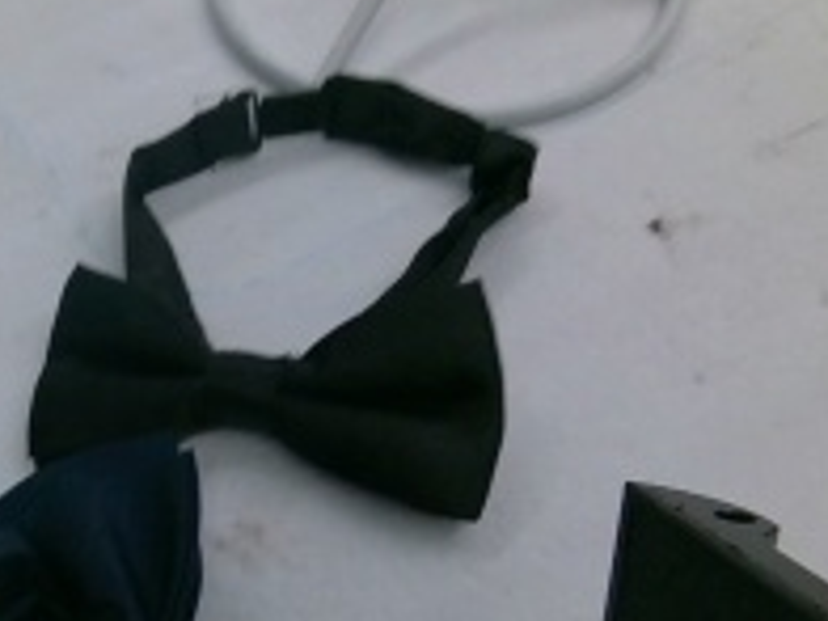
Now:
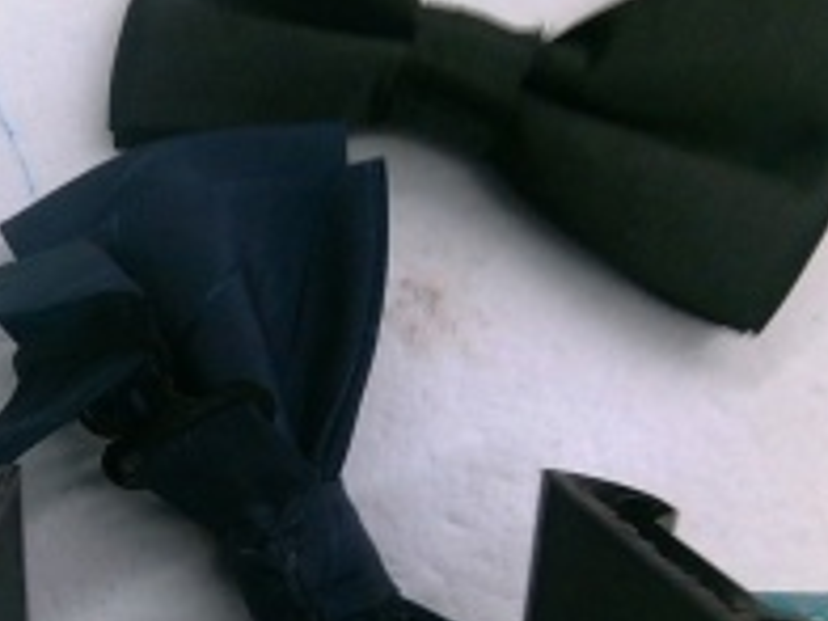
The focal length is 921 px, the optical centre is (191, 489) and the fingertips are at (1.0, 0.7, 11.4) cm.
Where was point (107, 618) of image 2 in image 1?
out of view
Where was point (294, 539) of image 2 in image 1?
out of view
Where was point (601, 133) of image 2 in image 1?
[336, 410]
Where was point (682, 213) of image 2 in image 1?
[401, 450]
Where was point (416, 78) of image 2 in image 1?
[213, 396]
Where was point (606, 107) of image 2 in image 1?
[336, 394]
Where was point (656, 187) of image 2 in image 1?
[379, 436]
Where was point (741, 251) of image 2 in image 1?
[448, 467]
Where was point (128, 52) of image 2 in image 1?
[37, 408]
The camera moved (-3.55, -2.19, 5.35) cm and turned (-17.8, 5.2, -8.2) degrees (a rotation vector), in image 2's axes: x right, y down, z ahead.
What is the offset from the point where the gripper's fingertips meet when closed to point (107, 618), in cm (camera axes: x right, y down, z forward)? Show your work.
Same point in image 1: out of view, so can't triangulate
Depth by eye: about 12.1 cm
Right of the camera = (x - centre x) * depth / focal length = (107 - 191) * 12.1 / 921 = -1.1 cm
Down from the camera = (y - centre y) * depth / focal length = (618 - 489) * 12.1 / 921 = 1.7 cm
Offset = (right, down, depth) - fingertips = (-1.1, 1.7, 12.1) - (1.0, 0.7, 11.4) = (-2.1, 1.0, 0.7) cm
Is that point where the fingertips would close? maybe
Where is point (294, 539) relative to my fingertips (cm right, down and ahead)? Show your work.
Same point in image 1: out of view, so can't triangulate
Depth by eye: about 10.7 cm
Right of the camera = (x - centre x) * depth / focal length = (294 - 191) * 10.7 / 921 = 1.2 cm
Down from the camera = (y - centre y) * depth / focal length = (539 - 489) * 10.7 / 921 = 0.6 cm
Offset = (right, down, depth) - fingertips = (1.2, 0.6, 10.7) - (1.0, 0.7, 11.4) = (0.2, -0.1, -0.7) cm
Is that point where the fingertips would close? yes
